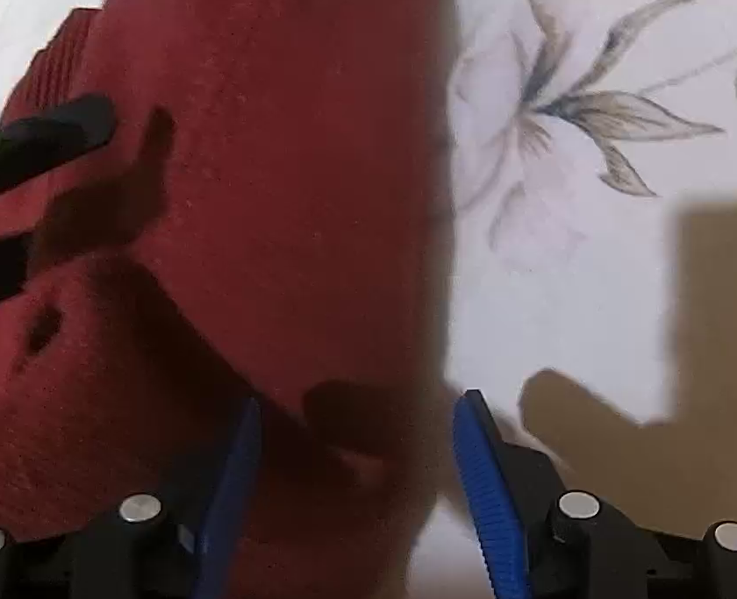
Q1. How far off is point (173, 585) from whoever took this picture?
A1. 6.7 cm

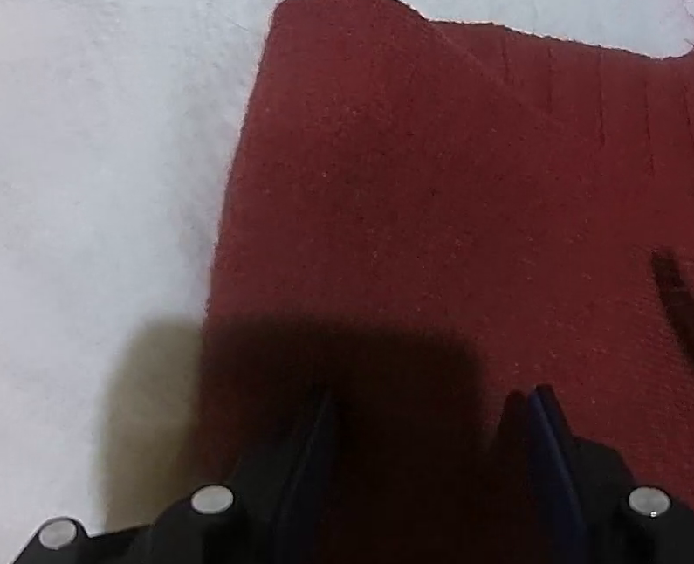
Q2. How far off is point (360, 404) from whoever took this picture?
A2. 12.0 cm

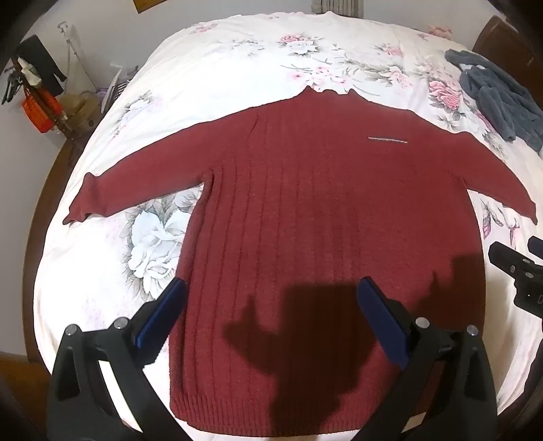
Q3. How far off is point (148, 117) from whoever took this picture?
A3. 43.6 cm

